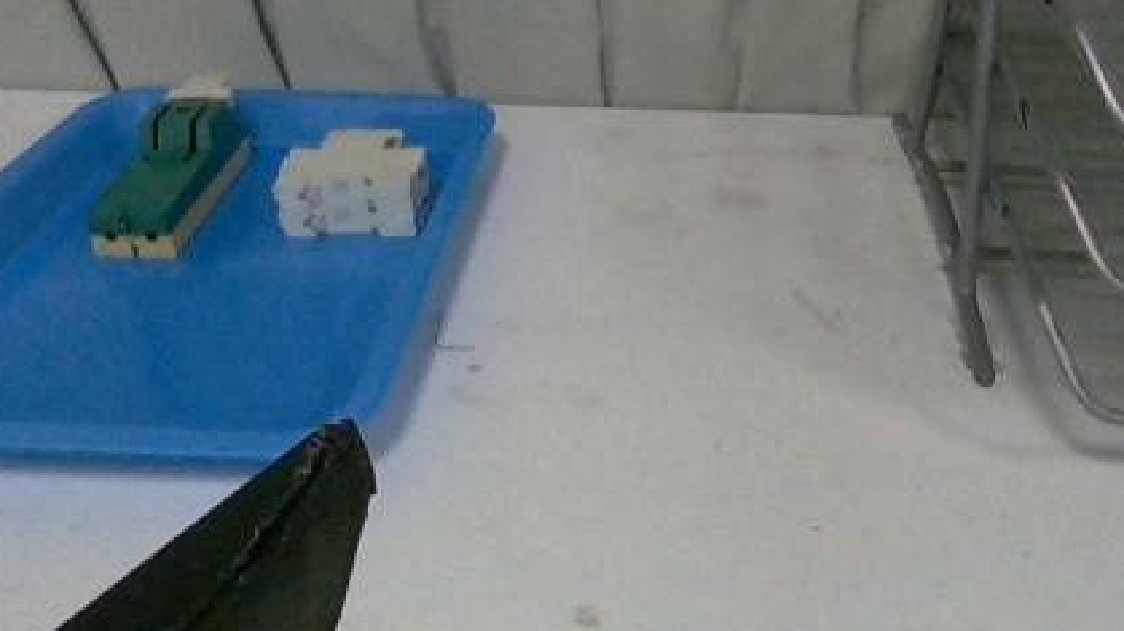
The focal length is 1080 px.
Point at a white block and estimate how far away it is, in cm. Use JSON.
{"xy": [355, 186], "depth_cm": 59.4}
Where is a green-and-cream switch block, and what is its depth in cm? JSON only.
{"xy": [164, 170], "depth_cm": 61.5}
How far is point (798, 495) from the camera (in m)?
0.445
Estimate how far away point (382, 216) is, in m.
0.602
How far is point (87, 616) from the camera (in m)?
0.072
